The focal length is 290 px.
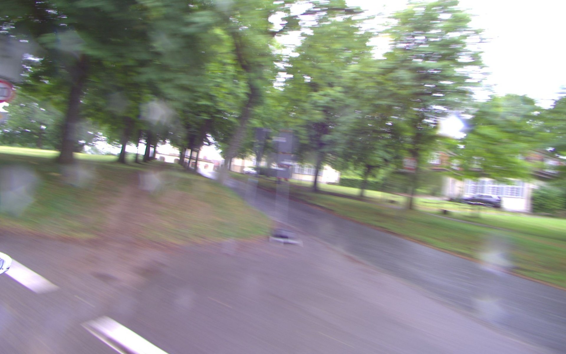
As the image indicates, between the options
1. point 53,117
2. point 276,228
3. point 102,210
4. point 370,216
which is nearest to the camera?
point 102,210

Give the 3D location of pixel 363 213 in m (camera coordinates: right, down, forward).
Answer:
(4.40, 1.51, 16.11)

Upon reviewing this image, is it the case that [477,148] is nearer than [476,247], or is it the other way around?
[476,247]

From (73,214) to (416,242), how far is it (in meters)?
10.8

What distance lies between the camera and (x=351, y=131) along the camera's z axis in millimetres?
18166

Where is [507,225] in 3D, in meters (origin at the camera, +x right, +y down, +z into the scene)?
(11.51, 2.02, 15.00)

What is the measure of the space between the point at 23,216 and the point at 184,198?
3413 mm

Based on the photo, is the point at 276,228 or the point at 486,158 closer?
the point at 276,228

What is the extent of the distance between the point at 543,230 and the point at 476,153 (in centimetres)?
614

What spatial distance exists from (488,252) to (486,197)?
3094cm

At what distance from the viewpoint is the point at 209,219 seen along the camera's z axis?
25.6 ft

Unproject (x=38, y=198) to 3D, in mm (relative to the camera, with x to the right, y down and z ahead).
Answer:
(-5711, 298, 6763)

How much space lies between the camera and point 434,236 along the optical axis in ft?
38.0

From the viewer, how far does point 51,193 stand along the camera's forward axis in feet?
23.2

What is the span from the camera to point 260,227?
8.75 metres

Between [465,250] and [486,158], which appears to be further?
[486,158]

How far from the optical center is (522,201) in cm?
3398

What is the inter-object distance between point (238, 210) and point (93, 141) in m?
83.1

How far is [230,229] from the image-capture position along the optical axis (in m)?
7.76

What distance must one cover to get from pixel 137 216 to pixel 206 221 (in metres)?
1.65

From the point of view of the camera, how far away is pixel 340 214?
672 inches

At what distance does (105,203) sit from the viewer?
7021 millimetres

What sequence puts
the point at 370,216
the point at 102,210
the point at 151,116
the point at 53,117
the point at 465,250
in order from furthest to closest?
the point at 53,117 → the point at 370,216 → the point at 151,116 → the point at 465,250 → the point at 102,210
